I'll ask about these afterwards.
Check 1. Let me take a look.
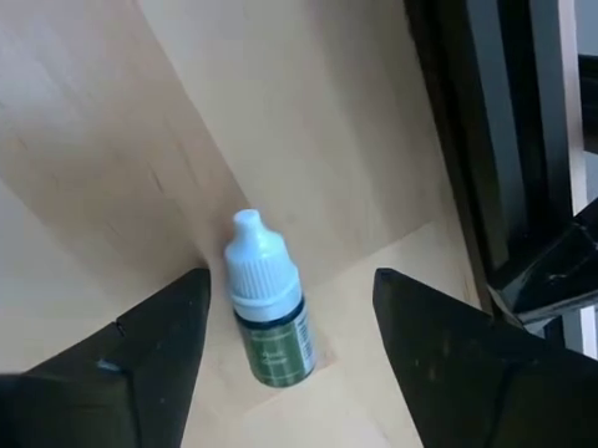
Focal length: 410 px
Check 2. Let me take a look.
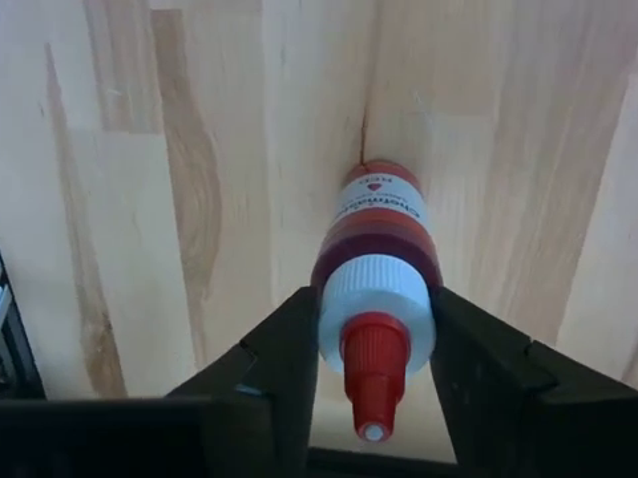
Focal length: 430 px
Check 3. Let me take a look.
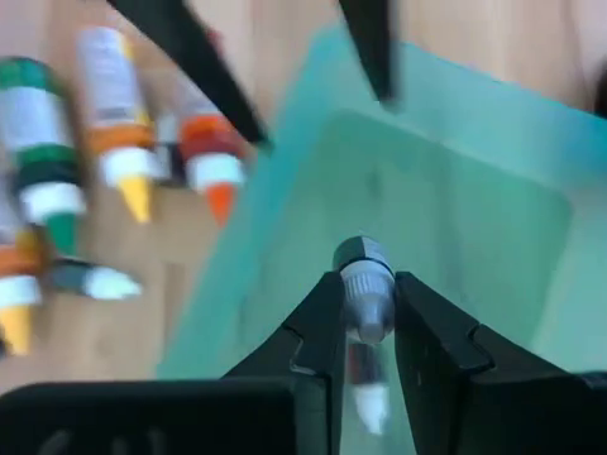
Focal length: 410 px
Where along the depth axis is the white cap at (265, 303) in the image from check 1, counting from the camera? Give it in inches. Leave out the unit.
4
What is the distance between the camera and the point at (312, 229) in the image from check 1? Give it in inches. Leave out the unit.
4
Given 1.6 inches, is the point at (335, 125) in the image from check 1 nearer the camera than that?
No.
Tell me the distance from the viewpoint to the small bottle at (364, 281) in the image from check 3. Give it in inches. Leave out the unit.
4
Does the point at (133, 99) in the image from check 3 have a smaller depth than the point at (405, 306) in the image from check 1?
No.
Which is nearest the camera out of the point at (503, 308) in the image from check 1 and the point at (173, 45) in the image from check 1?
point at (173, 45) in the image from check 1
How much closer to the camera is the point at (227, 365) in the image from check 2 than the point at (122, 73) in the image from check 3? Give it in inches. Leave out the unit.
7
